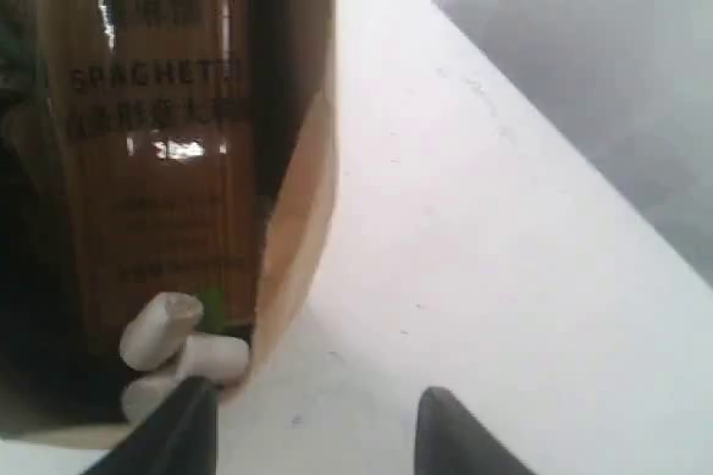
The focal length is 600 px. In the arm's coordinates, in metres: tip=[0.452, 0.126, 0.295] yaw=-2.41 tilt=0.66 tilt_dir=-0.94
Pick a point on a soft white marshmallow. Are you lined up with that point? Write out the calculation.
Soft white marshmallow: pixel (155, 336)
Spot straight below the gripper: (274, 443)
Offset right in the picture ≈ -0.055 m
Offset up in the picture ≈ 0.040 m
Picture right, in the arm's axes = (cos(yaw), sin(yaw)) = (cos(-2.41), sin(-2.41)) = (-0.744, -0.668)
Picture up, in the arm's axes = (-sin(yaw), cos(yaw)) = (0.668, -0.744)
Move = offset right × picture right + offset up × picture up = -0.055 × (-0.744, -0.668) + 0.040 × (0.668, -0.744) = (0.068, 0.007) m
Goal = tip + move = (0.452, 0.126) + (0.068, 0.007) = (0.520, 0.133) m
Length of the move = √(0.068² + 0.007²) = 0.068 m
Lined up (within 0.02 m)? 0.068 ≥ 0.02, so no
